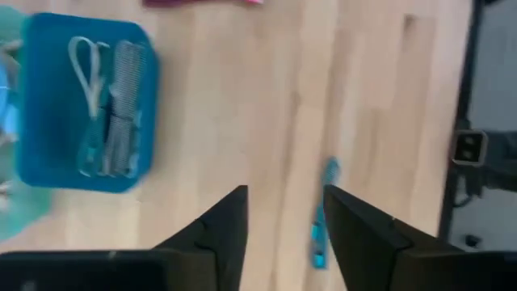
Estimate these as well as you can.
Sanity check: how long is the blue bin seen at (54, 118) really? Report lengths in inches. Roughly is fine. roughly 7 in
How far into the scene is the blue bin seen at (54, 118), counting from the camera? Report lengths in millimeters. roughly 318 mm
